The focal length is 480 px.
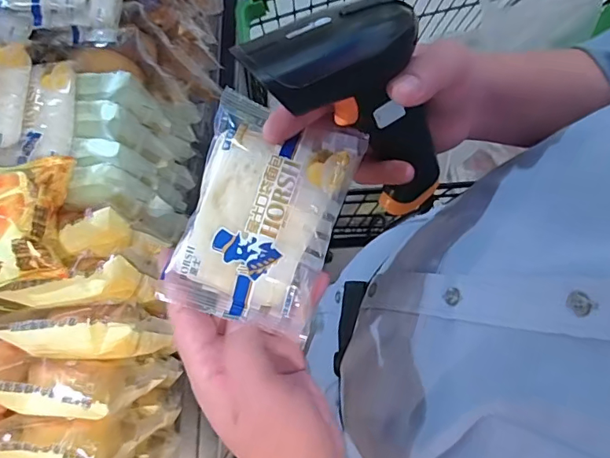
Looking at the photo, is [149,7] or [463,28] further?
[463,28]

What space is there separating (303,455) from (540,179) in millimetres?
223

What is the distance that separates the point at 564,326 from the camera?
9.44 inches

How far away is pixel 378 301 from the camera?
13.93 inches

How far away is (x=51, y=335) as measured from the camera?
0.37 metres

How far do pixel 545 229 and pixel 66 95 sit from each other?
395 millimetres

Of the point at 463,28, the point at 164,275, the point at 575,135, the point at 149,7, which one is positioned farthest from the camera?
the point at 463,28

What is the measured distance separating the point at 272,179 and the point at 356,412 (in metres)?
0.18

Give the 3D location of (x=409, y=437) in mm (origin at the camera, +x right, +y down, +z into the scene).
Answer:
(63, 127, 299)

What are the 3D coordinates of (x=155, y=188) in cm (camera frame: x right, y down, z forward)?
(-15.1, -4.1, 48.3)

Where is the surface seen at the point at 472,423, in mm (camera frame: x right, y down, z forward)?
(89, 104, 263)

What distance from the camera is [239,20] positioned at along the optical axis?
2.563 ft

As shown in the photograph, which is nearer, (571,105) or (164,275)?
(164,275)

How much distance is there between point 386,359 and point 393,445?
0.05 meters

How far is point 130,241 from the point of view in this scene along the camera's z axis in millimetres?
413

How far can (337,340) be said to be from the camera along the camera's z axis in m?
0.43

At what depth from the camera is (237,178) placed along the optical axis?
280 mm

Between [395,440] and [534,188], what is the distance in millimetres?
183

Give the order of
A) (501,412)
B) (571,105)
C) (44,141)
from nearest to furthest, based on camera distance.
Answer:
(501,412) < (571,105) < (44,141)

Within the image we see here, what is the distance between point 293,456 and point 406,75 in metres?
0.21

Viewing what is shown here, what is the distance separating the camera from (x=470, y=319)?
0.946 feet

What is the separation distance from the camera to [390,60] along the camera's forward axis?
25.7 cm

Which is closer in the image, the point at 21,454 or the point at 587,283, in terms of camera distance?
the point at 587,283
